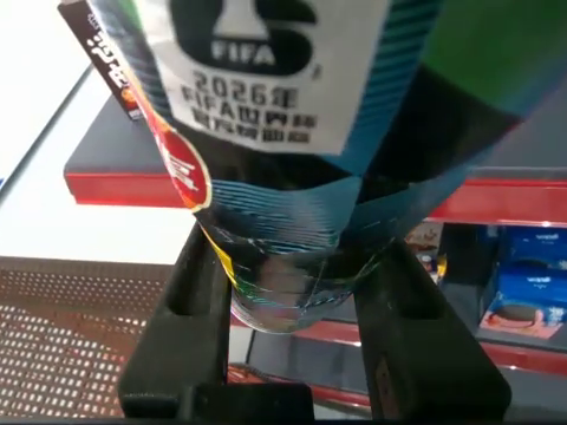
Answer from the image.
Q1. Of the two, the spot at (501, 288) and the spot at (79, 316), which one is farther back? Use a full sentence.
A1. Between the spot at (501, 288) and the spot at (79, 316), the more distant from the lens is the spot at (501, 288).

Q2. At what distance from the camera does the held chip can @ (281, 118) appear? (Unit: inches) Use a full sentence.
A2. The held chip can @ (281, 118) is at a depth of 1.7 inches.

Q3. How far does the spot at (191, 84) lie from the point of view of this shot? (Unit: inches) Use a full sentence.
A3. The spot at (191, 84) sits 1.6 inches from the camera.

Q4. Of the spot at (38, 224) and the spot at (41, 48), which sits deeper in the scene? Use a full sentence.
A4. Out of the spot at (38, 224) and the spot at (41, 48), the one further from the camera is the spot at (41, 48).

Q5. Does the spot at (24, 175) appear deeper in the image than the spot at (137, 165)? True or false?
A5. true

Q6. Could you tell me how far apart the held chip can @ (281, 118) and the spot at (41, 48) really are? (Unit: inches) Use a full sentence.
A6. Measured point to point, the held chip can @ (281, 118) and the spot at (41, 48) are 81.0 inches apart.

